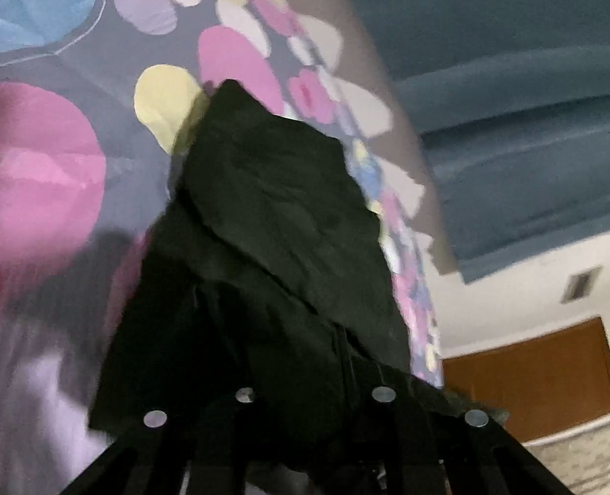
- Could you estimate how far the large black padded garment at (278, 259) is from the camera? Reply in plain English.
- It's about 228 mm away.
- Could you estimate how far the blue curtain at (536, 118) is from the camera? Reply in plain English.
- It's about 628 mm away.
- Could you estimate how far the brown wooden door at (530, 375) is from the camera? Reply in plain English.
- It's about 1752 mm away.
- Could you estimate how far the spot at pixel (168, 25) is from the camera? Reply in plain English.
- It's about 205 mm away.
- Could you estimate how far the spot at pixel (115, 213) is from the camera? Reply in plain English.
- It's about 140 mm away.
